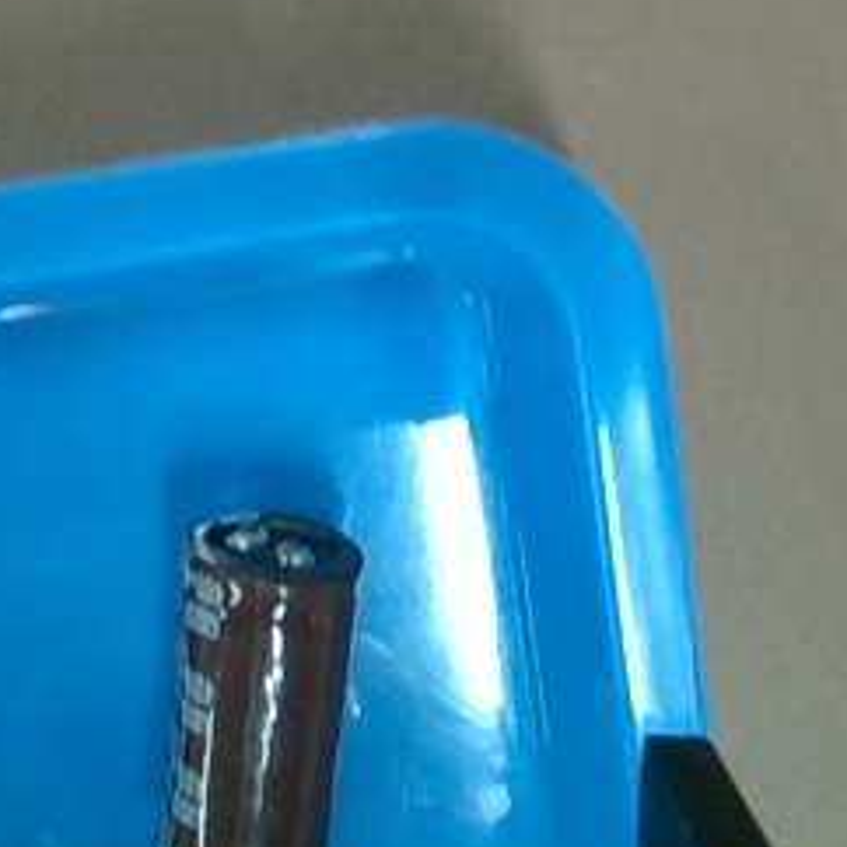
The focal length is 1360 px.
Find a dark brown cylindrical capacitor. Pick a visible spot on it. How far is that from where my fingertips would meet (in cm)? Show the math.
Where the fingertips would meet: at (240, 807), depth ~ 16.4 cm
Dark brown cylindrical capacitor: at (257, 726), depth ~ 21.2 cm
Ahead = object depth - fingertip depth = 21.2 - 16.4 = 4.8 cm
Right of the fingertips ~ 0.0 cm
Down from the fingertips ~ 0.5 cm
Straight-line distance = sqrt(ahead**2 + right**2 + down**2) = sqrt(4.8**2 + 0.0**2 + 0.5**2) = 4.8 cm
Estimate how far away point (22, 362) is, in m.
0.230
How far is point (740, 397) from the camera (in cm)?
23.8
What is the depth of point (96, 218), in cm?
19.6
